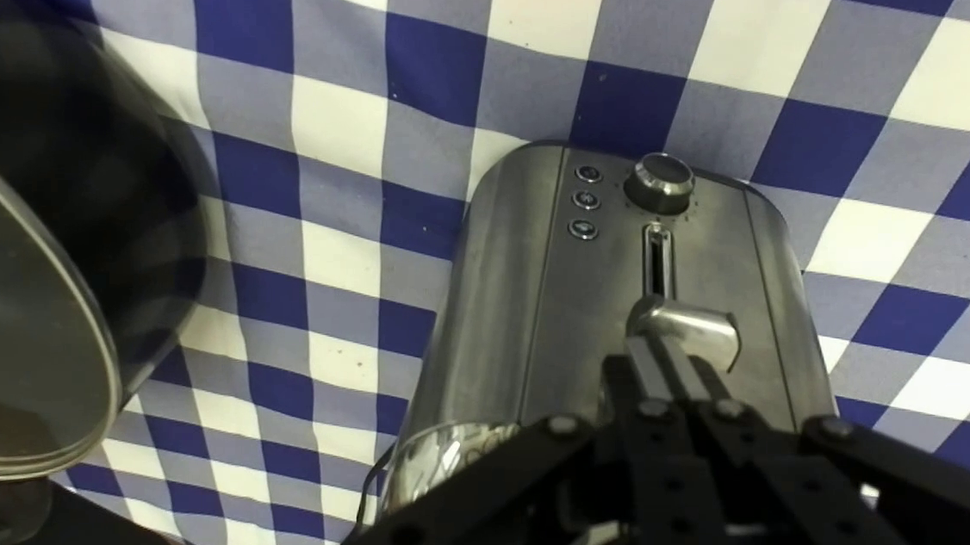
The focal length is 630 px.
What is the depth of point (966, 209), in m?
0.288
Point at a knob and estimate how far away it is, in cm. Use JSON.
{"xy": [661, 178], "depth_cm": 24.2}
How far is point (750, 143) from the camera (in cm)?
28.3
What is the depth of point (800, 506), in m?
0.094
